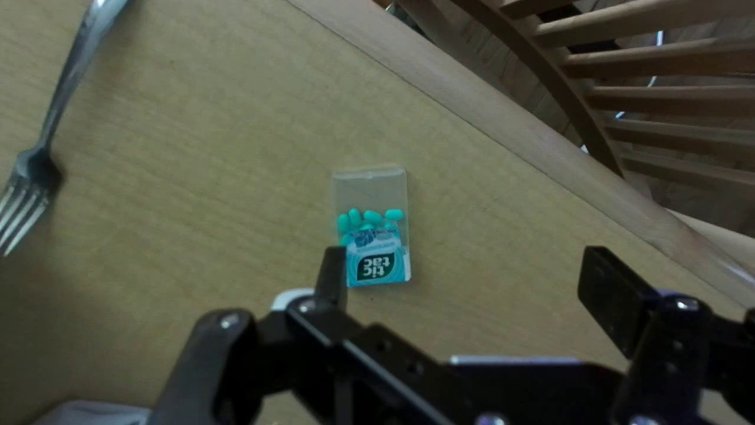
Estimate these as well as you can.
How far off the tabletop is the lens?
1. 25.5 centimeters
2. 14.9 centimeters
1
